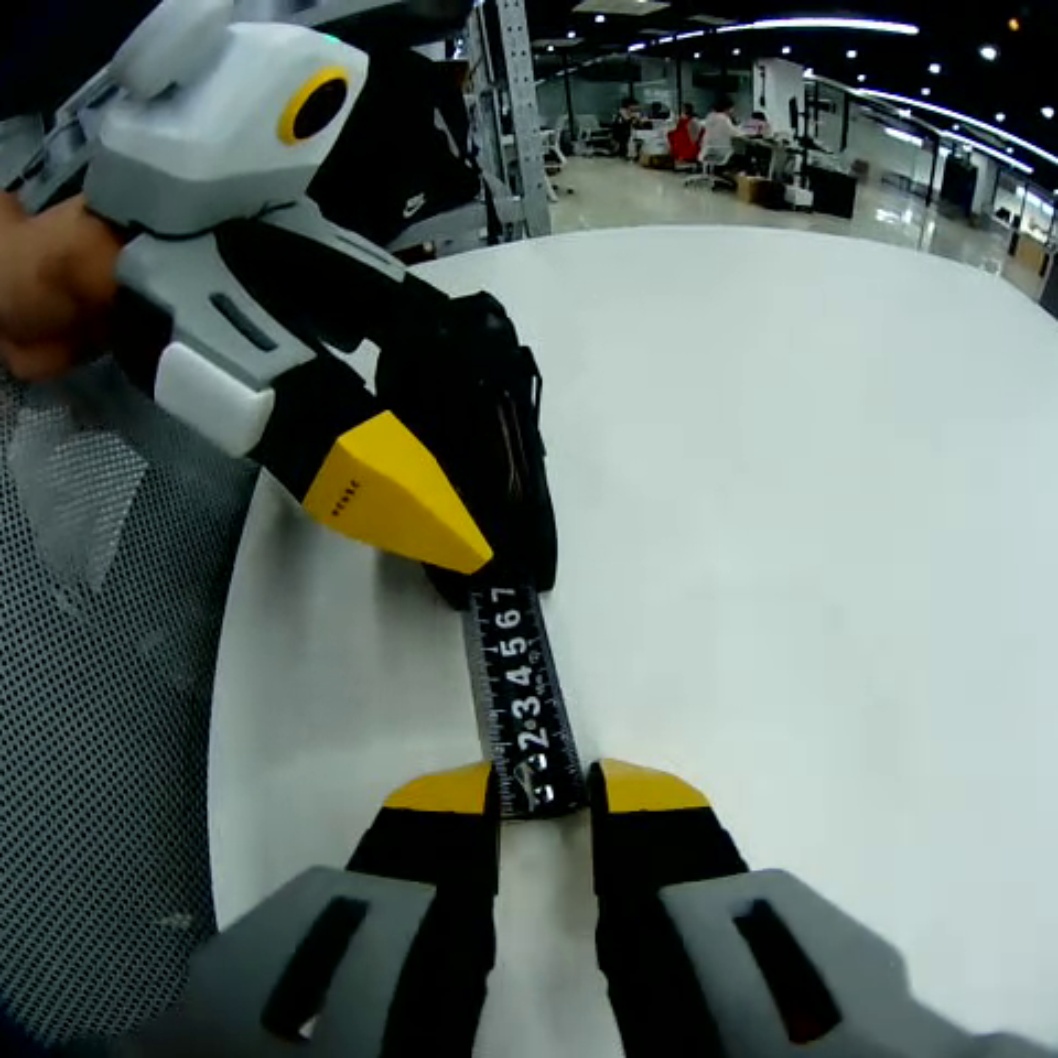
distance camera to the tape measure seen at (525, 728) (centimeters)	12.1
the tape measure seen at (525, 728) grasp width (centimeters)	2.4
